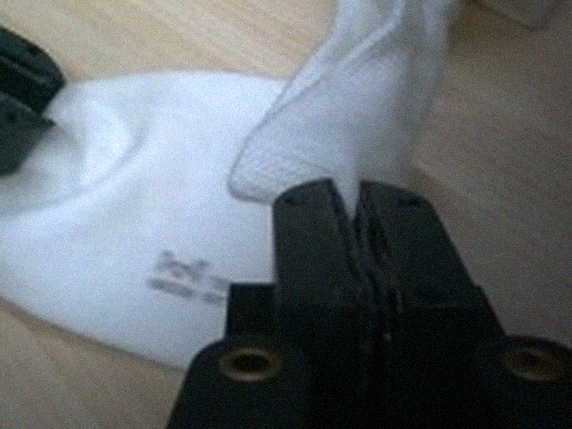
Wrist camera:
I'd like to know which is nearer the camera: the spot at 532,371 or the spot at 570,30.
That's the spot at 532,371.
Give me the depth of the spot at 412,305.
About 7.3 centimeters from the camera.
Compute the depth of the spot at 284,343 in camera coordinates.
About 7.2 centimeters.
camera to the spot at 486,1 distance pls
About 20.4 centimeters from the camera.
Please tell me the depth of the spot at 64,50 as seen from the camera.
About 22.6 centimeters.
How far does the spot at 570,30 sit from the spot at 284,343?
Around 16.1 centimeters, point to point.
